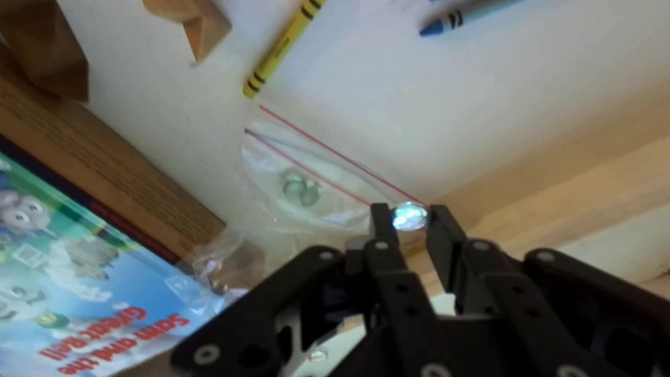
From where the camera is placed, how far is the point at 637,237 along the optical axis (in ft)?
0.804

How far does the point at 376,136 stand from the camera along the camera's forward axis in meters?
0.263

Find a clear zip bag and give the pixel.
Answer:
(271,193)

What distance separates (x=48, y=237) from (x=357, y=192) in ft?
0.636

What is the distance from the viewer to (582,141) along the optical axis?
0.927 ft

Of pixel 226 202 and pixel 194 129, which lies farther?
pixel 226 202

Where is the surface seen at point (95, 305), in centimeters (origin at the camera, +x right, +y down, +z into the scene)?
(-16.0, 7.6, 25.4)

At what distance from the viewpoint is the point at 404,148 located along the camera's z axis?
0.893 feet

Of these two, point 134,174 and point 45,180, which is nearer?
point 45,180

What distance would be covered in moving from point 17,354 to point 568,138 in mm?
436

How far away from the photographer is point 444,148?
10.85 inches

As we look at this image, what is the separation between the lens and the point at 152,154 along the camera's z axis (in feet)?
0.840

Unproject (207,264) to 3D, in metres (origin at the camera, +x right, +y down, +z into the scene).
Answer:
(-0.089, 0.050, 0.261)

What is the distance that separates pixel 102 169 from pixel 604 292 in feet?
0.781

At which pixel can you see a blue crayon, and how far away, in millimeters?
(445, 23), 212 millimeters

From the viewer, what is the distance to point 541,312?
0.089 m

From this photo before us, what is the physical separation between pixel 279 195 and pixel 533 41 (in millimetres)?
195

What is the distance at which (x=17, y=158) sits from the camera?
0.180 meters

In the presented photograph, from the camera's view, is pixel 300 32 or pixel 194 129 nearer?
pixel 300 32

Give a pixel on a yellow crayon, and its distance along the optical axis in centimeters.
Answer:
[283, 50], 21.1 centimeters
